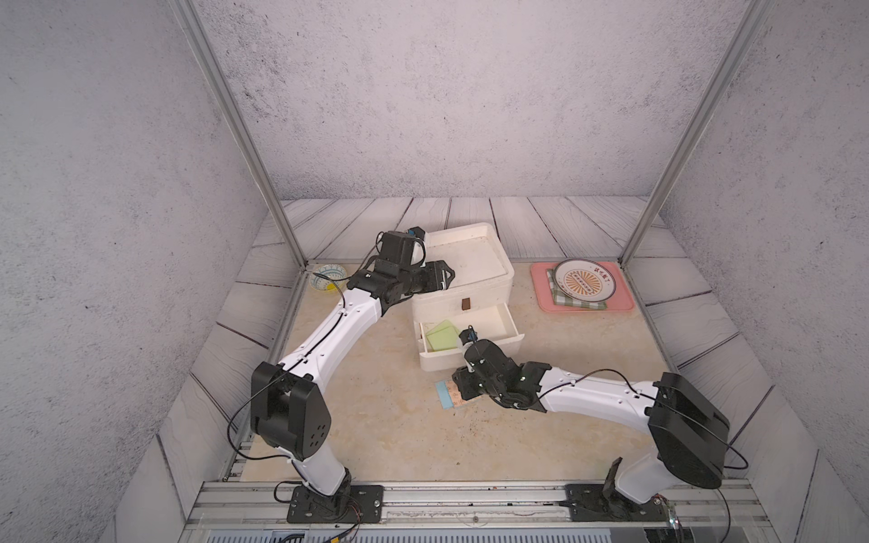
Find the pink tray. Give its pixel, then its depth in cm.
(622, 299), 111.2 cm
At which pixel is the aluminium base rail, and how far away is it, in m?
(524, 512), 0.737 m
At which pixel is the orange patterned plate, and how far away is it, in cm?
(587, 280), 116.0 cm
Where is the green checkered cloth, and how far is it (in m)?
(559, 298), 1.104 m
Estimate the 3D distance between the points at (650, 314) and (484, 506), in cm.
81.0
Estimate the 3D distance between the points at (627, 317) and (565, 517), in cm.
61.4
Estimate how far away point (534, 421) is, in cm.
87.0
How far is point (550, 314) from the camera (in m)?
1.08
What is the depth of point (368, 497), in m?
0.75
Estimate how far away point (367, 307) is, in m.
0.56
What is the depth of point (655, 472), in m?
0.53
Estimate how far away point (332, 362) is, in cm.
49.8
